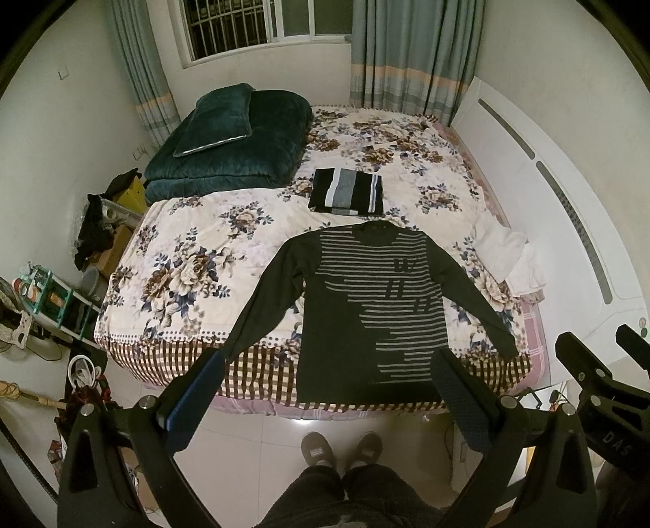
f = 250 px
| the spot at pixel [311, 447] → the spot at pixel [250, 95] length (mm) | 1962 |
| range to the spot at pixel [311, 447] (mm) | 927 |
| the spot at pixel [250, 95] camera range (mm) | 1192 |
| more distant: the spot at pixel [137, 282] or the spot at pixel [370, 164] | spot at pixel [370, 164] |
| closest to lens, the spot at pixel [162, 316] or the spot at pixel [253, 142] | spot at pixel [162, 316] |
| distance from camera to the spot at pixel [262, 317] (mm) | 758 |
